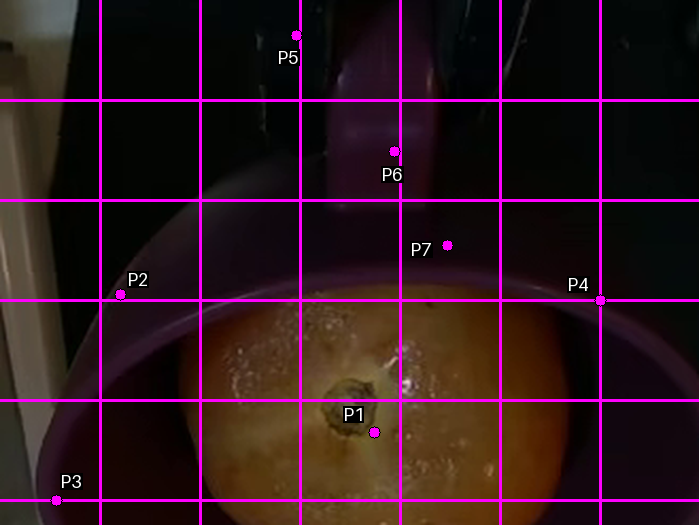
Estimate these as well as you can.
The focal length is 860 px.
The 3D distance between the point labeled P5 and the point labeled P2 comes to 7 cm.
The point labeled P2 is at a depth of 12 cm.
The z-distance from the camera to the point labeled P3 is 13 cm.
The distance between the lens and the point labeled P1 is 12 cm.
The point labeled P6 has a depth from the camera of 8 cm.
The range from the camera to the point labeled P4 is 8 cm.
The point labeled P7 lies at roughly 8 cm from the camera.
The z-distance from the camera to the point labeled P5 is 7 cm.
